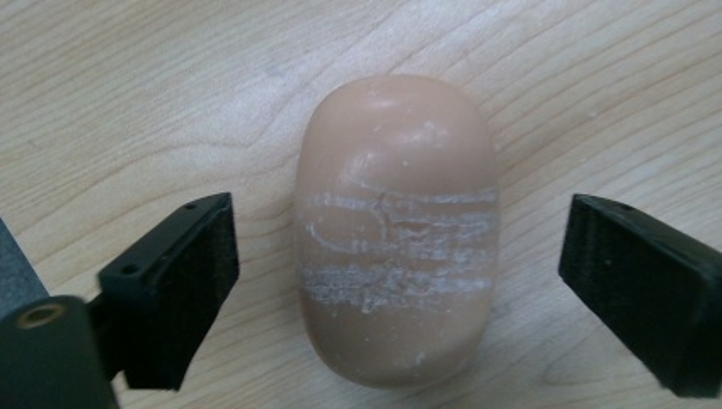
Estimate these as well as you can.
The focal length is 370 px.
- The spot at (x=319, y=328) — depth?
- 10.3cm.
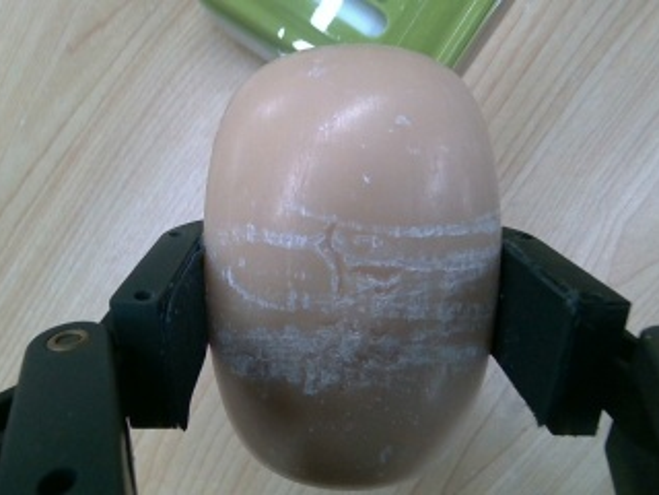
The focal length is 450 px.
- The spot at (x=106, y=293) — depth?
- 17.4cm.
